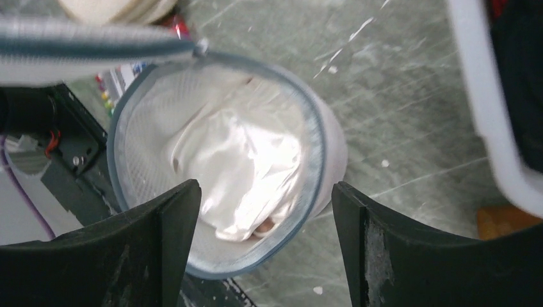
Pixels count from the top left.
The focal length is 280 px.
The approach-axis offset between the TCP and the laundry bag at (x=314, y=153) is 2.0 cm.
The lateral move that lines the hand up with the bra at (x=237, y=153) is 2.8 cm to the left.
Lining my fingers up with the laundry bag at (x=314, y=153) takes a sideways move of 2.7 cm to the right.
